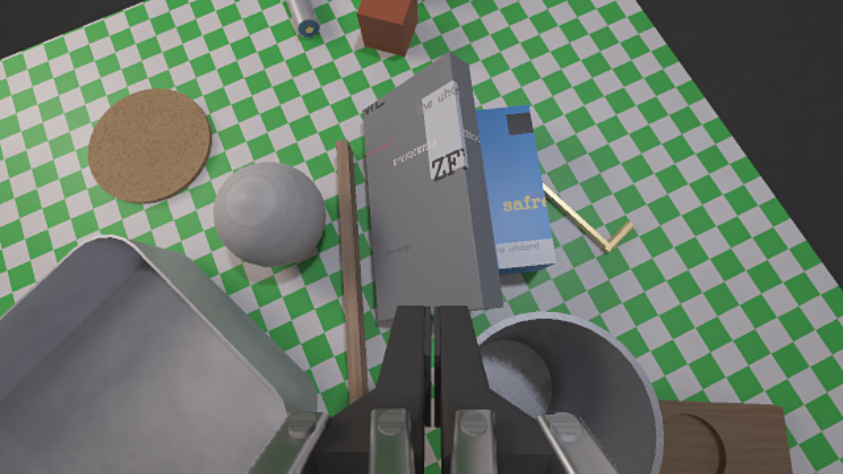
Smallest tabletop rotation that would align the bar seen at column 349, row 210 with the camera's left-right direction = 84°
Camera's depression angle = 78°
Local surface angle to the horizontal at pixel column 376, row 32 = 90°
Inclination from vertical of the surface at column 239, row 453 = 90°
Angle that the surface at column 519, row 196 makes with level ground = 0°
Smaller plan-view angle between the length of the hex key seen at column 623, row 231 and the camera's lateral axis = 46°
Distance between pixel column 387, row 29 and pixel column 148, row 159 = 0.203 meters
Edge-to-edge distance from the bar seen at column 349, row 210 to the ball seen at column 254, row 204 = 0.009 meters
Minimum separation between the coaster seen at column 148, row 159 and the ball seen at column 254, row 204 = 0.054 meters
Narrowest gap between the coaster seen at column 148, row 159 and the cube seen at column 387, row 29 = 0.135 meters
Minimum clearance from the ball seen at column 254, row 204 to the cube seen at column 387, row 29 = 0.123 meters
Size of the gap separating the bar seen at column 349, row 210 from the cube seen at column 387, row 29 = 0.088 meters
